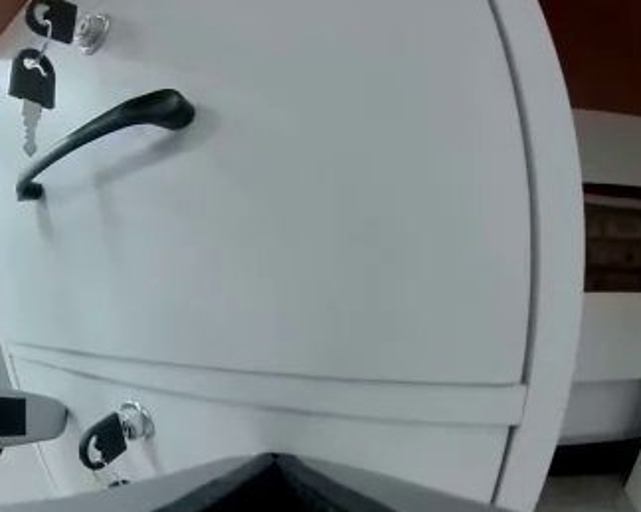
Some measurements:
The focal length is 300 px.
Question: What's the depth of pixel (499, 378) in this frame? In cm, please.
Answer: Around 6.9 cm

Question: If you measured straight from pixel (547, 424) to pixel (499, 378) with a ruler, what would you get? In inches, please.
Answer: Around 0.9 in

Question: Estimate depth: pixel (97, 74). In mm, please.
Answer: Around 102 mm

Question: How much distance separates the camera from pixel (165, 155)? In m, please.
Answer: Around 0.093 m

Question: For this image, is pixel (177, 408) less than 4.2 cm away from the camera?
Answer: No

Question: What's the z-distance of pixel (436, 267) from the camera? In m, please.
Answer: Around 0.074 m

